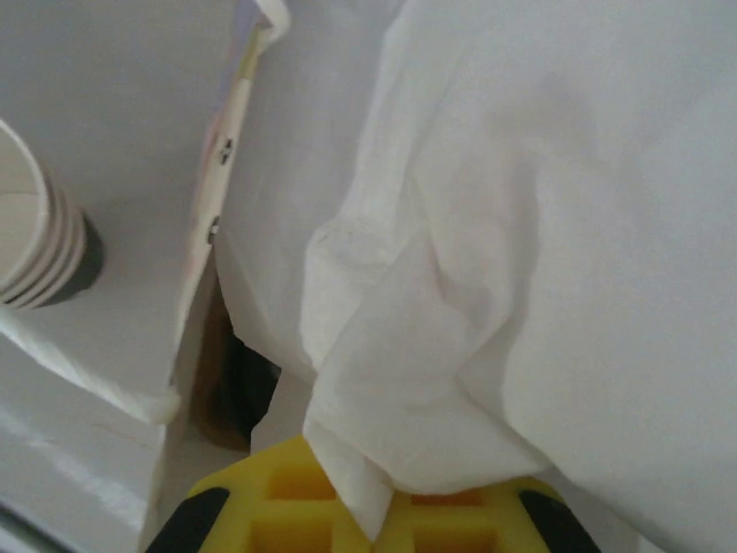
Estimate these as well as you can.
line length the surface at (147, 281) to the surface at (129, 149): 10 centimetres
distance the surface at (430, 466) to the surface at (181, 54): 38 centimetres
the surface at (167, 235) depth estimate: 33 centimetres
depth reading for the surface at (454, 462): 6 centimetres
greater camera distance (the surface at (430, 466), the surface at (147, 281)): the surface at (147, 281)
the surface at (129, 149) z distance from camera: 33 centimetres
the surface at (53, 444) or the surface at (181, 54) farther away: the surface at (181, 54)
